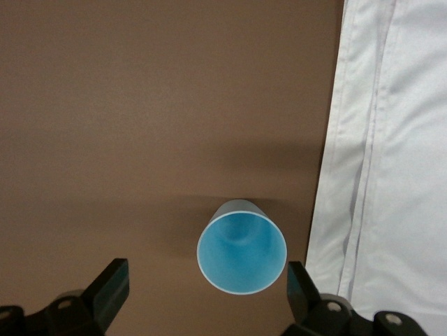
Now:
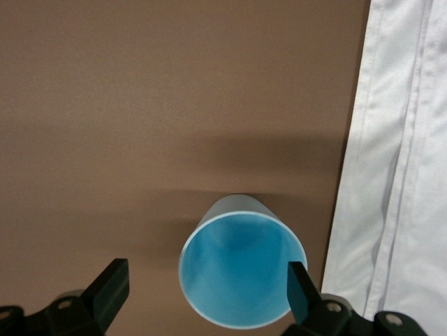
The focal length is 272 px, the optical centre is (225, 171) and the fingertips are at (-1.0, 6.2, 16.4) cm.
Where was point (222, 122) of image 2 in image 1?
[224, 132]
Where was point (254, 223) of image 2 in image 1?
[251, 221]
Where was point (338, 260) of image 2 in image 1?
[316, 251]
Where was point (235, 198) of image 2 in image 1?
[236, 202]
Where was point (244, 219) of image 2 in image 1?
[243, 218]
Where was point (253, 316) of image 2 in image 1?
[249, 286]
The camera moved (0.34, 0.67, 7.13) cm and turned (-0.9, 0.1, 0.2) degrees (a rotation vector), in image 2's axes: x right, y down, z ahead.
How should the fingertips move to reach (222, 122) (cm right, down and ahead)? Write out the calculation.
Match in image 1: (224, 132)
Lens distortion: small
Corrected for the turn = (224, 132) rotated by (0.9, -0.1, -0.2) degrees = (223, 128)
Parallax in y = 128 - 122 = 6 px, too small to triangulate
Estimated depth: about 22.8 cm
Right of the camera = (x - centre x) * depth / focal length = (222 - 225) * 22.8 / 272 = -0.3 cm
Down from the camera = (y - centre y) * depth / focal length = (122 - 171) * 22.8 / 272 = -4.1 cm
Offset = (right, down, depth) - fingertips = (-0.3, -4.1, 22.8) - (-1.0, 6.2, 16.4) = (0.7, -10.3, 6.4) cm
Between the fingers? no
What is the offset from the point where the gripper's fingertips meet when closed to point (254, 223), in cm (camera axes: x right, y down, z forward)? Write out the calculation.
Match in image 1: (251, 221)
Lens distortion: small
Corrected for the turn = (251, 221) rotated by (0.9, -0.1, -0.2) degrees = (251, 216)
Parallax in y = 216 - 223 = -7 px, too small to triangulate
Estimated depth: about 24.1 cm
Right of the camera = (x - centre x) * depth / focal length = (254 - 225) * 24.1 / 272 = 2.6 cm
Down from the camera = (y - centre y) * depth / focal length = (223 - 171) * 24.1 / 272 = 4.6 cm
Offset = (right, down, depth) - fingertips = (2.6, 4.6, 24.1) - (-1.0, 6.2, 16.4) = (3.6, -1.6, 7.7) cm
Between the fingers? no
